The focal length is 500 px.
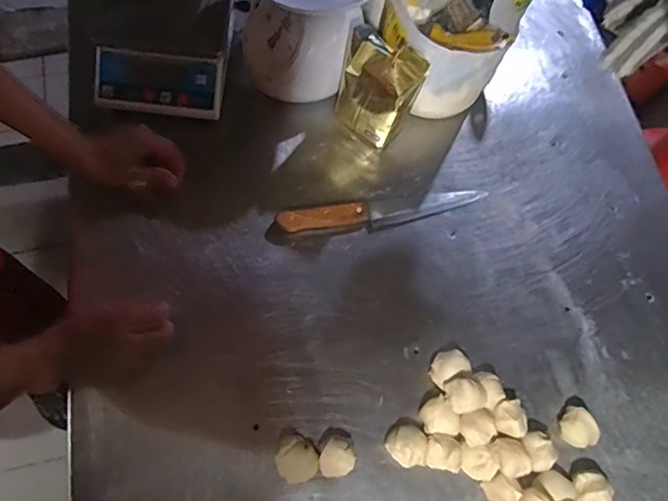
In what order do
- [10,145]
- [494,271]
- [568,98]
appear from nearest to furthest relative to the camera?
[494,271]
[568,98]
[10,145]

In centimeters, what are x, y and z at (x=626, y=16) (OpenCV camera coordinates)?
(26.5, -21.3, 48.0)

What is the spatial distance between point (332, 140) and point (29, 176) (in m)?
1.338

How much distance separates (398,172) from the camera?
752 millimetres

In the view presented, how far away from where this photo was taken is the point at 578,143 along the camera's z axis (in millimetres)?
799

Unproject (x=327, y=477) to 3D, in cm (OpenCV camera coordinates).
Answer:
(-0.8, 25.9, 57.3)

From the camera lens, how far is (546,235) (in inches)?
28.97

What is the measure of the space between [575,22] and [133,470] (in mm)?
948

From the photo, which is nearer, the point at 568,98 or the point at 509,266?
the point at 509,266

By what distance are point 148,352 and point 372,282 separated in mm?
301

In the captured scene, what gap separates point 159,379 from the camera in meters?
0.601

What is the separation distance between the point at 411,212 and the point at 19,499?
51.25 inches

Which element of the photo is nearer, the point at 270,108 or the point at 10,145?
the point at 270,108

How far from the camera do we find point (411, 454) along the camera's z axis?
1.917ft

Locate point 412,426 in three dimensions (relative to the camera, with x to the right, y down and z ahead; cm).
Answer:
(9.3, 21.0, 60.7)

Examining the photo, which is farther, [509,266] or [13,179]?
[13,179]

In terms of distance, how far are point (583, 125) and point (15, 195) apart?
149.7 centimetres

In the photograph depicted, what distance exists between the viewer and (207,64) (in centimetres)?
68.7

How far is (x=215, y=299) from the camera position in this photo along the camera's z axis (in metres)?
0.646

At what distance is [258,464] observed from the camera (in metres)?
0.591

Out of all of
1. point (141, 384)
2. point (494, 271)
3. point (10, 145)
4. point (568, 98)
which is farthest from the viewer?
point (10, 145)

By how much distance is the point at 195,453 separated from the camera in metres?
0.588

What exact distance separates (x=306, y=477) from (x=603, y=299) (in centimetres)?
45.8
